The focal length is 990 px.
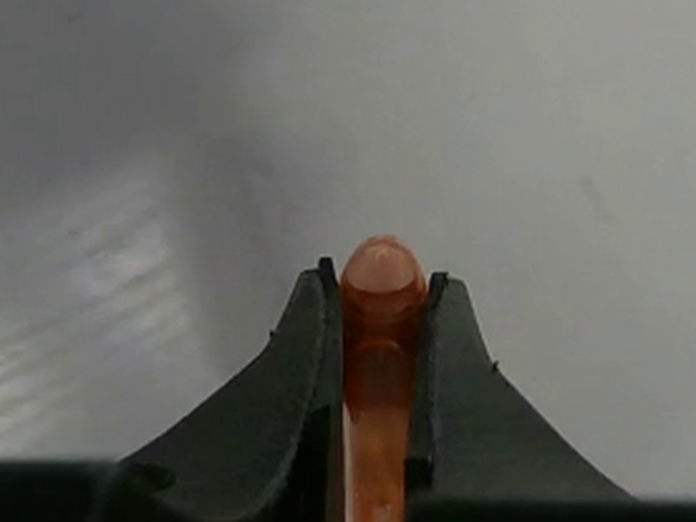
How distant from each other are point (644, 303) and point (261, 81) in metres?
0.128

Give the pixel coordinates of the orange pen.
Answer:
[379, 354]

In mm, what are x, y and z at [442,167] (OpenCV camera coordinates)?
(23, -22, 234)

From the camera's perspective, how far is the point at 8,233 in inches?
7.97

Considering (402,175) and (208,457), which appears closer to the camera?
(208,457)

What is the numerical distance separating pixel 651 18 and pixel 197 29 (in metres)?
0.117

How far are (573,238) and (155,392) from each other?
0.111 metres

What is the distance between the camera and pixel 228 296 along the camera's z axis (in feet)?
0.736

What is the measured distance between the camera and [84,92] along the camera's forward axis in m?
0.199

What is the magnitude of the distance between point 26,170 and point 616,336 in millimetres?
160

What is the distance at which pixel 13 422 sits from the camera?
215 mm

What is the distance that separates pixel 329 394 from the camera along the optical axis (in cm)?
10.0

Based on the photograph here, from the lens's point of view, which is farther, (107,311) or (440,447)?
(107,311)

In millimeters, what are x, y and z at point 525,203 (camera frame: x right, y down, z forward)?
(45, -15, 246)

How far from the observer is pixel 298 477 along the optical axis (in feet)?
0.259

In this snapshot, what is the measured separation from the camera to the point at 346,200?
22.8 cm

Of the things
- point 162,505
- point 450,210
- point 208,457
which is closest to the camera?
point 162,505

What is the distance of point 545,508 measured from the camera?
3.4 cm
